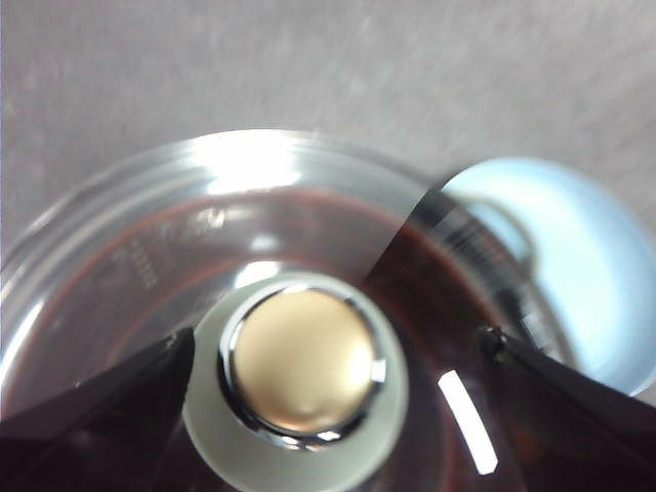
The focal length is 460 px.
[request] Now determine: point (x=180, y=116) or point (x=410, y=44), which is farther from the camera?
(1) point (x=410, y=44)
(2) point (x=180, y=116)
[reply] (1) point (x=410, y=44)
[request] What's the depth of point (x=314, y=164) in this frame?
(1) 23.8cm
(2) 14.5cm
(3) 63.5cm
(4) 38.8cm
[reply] (1) 23.8cm
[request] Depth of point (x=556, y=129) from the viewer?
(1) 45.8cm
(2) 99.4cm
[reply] (1) 45.8cm
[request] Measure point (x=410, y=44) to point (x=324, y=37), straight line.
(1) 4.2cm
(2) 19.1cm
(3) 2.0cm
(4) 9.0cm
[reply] (4) 9.0cm
